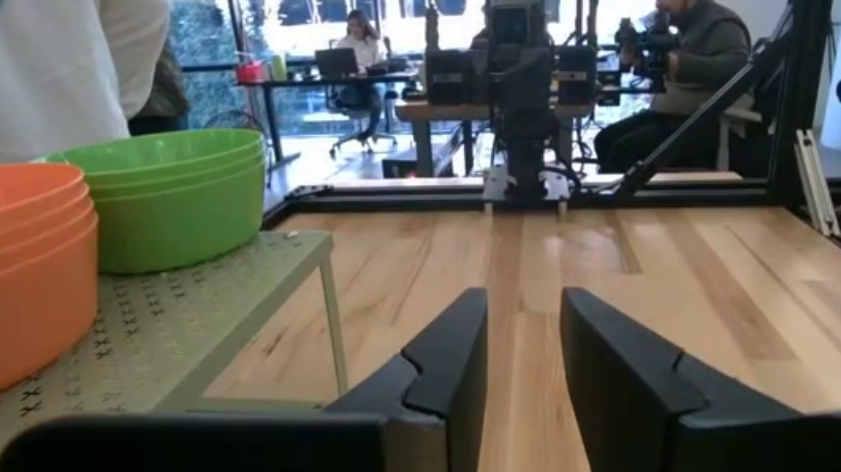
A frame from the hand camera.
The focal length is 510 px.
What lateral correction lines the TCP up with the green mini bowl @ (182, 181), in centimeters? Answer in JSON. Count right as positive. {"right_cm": -15.9}
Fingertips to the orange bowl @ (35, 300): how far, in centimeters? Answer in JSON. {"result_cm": 18.6}
